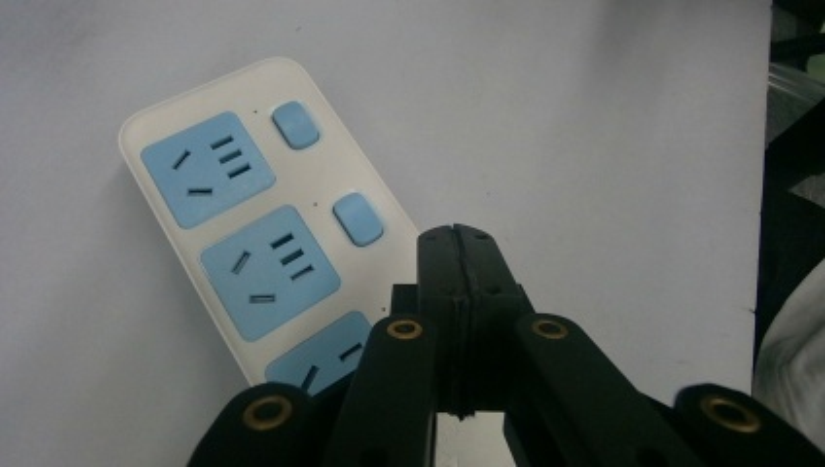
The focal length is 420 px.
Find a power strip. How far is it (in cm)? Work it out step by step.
Position in the image: (286, 226)
Edges: (190, 274), (374, 170)
Size in the image = √((374 − 190)² + (274 − 170)²) = 211 px
Real size ≈ 6.9 cm
Depth = focal length × real size / size in the image = 420 × 6.9 / 211 = 13.7 cm
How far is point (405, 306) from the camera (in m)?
0.082
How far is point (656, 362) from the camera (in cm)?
17.4
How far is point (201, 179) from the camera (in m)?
0.142
